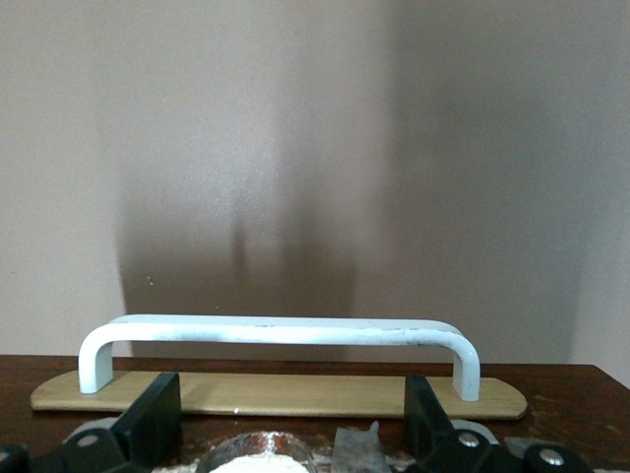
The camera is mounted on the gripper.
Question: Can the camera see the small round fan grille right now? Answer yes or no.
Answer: no

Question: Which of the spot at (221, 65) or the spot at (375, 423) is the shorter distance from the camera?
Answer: Comparing how far the spot at (221, 65) and the spot at (375, 423) are from the camera, the nearer is the spot at (375, 423).

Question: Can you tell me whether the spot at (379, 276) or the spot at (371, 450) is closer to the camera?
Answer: In the comparison between the spot at (379, 276) and the spot at (371, 450), the closer to the camera is the spot at (371, 450).

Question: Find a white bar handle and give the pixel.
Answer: (280, 332)

